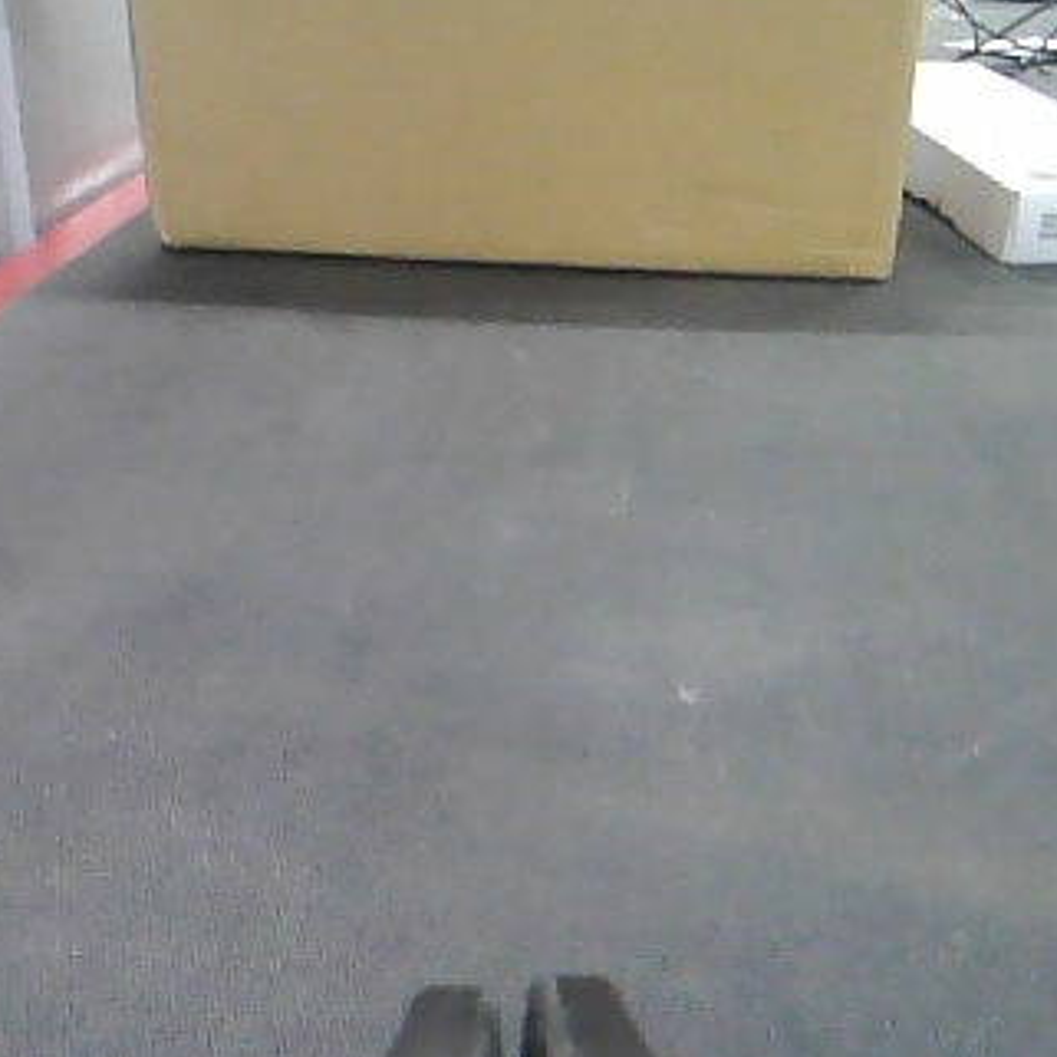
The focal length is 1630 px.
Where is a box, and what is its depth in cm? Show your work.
Pixel: (617, 116)
Edge pixels: (143, 123), (907, 123)
Size in the image = 907 - 143 = 764 px
Real size ~ 45.0 cm
Depth = focal length * real size / size in the image = 1630 * 45.0 / 764 = 96.0 cm
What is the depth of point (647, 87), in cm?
94.8
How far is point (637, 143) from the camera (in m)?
0.963
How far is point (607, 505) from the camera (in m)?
0.657
